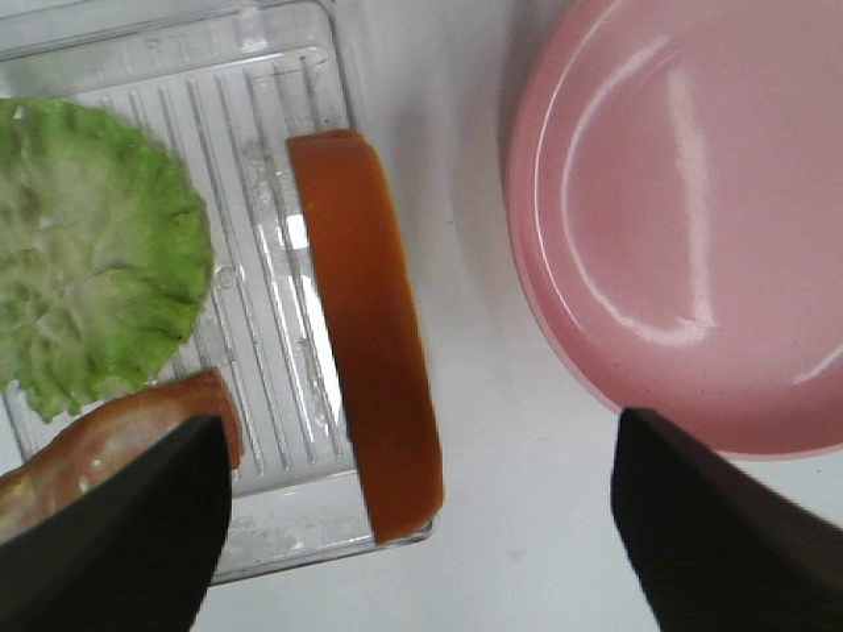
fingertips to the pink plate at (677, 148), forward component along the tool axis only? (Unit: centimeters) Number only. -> 15.7
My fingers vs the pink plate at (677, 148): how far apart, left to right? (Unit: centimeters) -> 10.4 right
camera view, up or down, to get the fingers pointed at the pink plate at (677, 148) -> up
